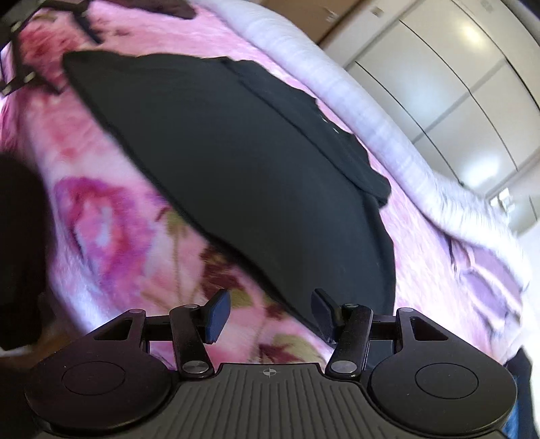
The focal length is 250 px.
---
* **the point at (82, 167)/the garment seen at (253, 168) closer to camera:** point at (82, 167)
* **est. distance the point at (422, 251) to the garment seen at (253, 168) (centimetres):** 51
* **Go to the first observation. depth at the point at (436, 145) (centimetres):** 176
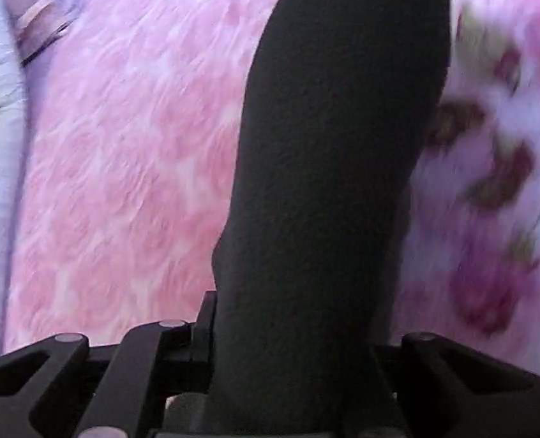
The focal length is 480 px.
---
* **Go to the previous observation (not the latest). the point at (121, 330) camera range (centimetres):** 8
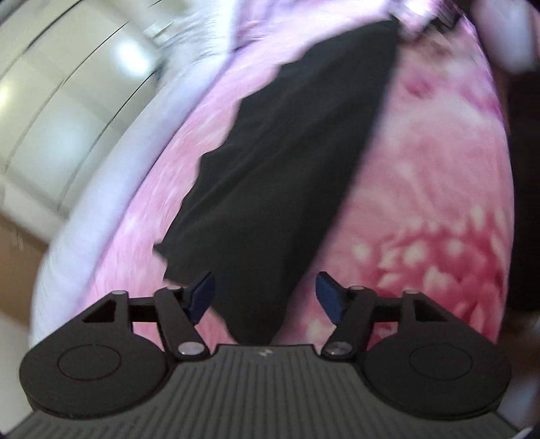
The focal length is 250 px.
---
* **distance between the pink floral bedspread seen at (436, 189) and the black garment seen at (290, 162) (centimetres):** 17
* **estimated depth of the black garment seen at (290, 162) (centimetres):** 29
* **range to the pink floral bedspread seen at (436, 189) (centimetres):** 18
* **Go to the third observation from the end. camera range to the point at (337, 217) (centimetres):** 34
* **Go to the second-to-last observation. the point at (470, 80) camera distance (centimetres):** 33
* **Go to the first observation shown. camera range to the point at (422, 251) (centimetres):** 56
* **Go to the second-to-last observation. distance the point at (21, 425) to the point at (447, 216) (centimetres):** 31
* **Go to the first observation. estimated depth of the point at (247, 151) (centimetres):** 29
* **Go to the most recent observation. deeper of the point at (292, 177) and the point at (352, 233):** point at (292, 177)
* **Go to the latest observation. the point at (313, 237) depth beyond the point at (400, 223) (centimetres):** 4
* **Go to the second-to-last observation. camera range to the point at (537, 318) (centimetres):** 27
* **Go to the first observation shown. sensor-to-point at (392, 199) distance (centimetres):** 63
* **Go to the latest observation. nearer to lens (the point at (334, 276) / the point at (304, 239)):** point at (334, 276)
